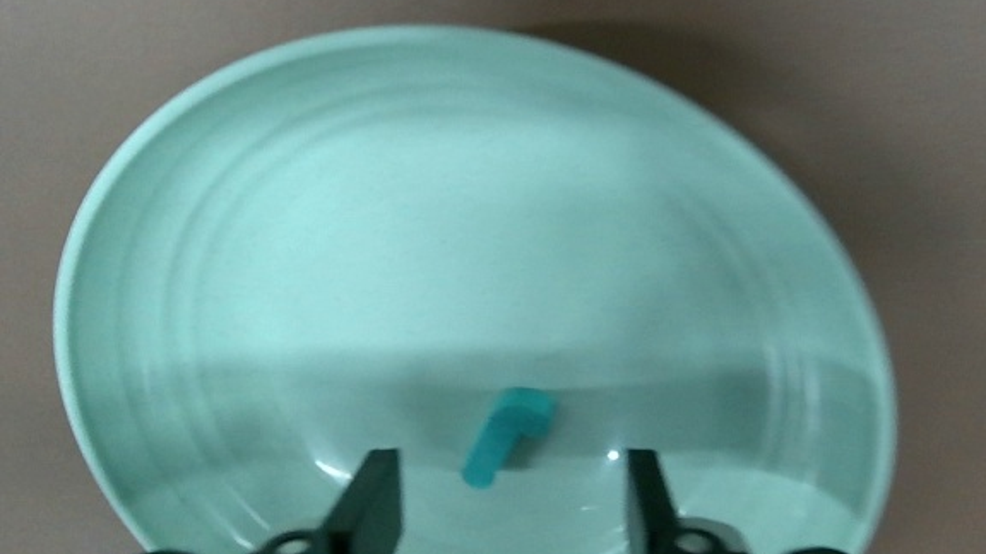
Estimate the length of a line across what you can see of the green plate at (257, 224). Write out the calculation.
Real size ≈ 18.3 cm
Edges: (53, 330), (880, 330)
Size in pixels = 880 − 53 = 827 px
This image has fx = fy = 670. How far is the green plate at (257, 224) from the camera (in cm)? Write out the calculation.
Depth = focal length × real size / size in pixels = 670 × 18.3 / 827 = 14.8 cm
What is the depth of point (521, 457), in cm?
17.8
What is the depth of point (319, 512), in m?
0.189
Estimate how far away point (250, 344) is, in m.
0.171
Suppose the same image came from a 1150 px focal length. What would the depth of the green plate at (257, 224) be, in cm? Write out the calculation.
Depth = focal length × real size / size in pixels = 1150 × 18.3 / 827 = 25.4 cm
